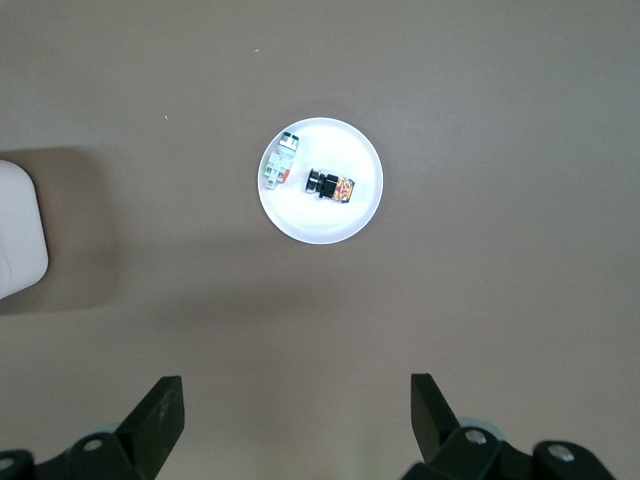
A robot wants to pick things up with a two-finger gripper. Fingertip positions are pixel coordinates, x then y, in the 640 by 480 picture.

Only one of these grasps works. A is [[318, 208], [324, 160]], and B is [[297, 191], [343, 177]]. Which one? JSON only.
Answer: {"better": "A", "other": "finger_hits_object"}

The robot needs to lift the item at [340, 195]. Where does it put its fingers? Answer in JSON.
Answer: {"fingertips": [[325, 205], [335, 168]]}

